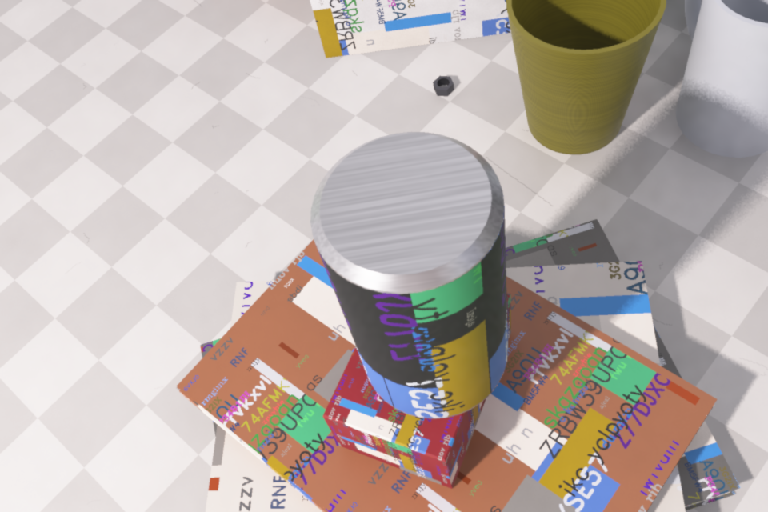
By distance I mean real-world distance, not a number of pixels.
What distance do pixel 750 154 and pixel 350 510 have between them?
0.327 m

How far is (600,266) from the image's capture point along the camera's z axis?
1.456 ft

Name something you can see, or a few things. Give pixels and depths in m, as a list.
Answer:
- can (418, 268): 0.254 m

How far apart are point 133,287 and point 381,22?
9.89 inches

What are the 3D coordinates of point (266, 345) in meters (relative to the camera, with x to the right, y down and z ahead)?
(-0.064, 0.048, 0.435)

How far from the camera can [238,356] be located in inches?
17.06

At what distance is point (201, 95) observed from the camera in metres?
0.596

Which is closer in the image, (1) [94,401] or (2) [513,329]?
(2) [513,329]

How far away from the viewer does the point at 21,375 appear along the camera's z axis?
490 mm

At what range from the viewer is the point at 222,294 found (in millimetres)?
501

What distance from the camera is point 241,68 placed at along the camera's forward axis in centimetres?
60.5

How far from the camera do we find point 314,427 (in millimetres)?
406

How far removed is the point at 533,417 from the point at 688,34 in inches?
12.55

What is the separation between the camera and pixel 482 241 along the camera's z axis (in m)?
0.257

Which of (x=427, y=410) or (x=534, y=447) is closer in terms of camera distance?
(x=427, y=410)

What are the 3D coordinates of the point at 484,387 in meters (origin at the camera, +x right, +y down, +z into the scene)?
(0.043, 0.056, 0.341)

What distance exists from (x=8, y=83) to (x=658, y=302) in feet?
1.681

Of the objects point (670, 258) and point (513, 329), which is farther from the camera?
point (670, 258)
